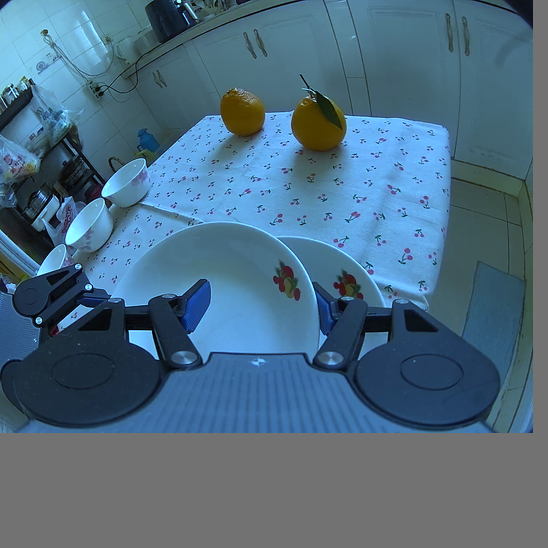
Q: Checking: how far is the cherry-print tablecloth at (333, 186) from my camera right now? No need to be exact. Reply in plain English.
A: Maybe 292 millimetres.
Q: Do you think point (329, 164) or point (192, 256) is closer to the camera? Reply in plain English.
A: Point (192, 256), I think.
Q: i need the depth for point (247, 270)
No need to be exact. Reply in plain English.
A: 165 millimetres from the camera.
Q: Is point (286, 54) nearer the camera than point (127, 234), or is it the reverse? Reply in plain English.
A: point (127, 234)
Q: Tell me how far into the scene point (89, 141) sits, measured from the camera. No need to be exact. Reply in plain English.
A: Point (89, 141) sits about 1453 millimetres away.
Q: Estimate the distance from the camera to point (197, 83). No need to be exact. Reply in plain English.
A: About 1271 millimetres.
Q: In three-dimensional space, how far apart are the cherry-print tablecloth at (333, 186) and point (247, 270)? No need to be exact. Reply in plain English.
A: That's roughly 180 millimetres.
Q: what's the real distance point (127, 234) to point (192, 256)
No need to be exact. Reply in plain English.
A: Estimated: 264 millimetres.
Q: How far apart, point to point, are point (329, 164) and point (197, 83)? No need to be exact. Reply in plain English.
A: I get 1311 millimetres.
